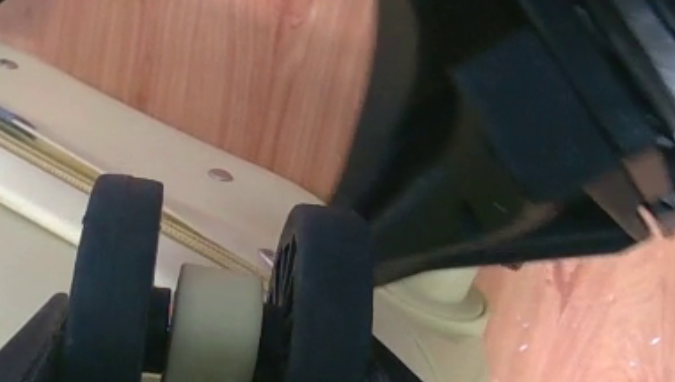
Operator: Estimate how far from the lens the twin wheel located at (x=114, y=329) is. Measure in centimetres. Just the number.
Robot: 11.1
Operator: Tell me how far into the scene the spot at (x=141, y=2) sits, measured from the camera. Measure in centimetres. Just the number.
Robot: 42.0
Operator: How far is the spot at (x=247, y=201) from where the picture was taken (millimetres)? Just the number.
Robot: 274
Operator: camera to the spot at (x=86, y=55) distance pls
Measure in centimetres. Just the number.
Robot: 43.6
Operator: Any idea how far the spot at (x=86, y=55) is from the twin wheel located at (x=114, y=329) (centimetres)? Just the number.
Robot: 35.9
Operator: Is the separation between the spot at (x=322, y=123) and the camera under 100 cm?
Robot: yes
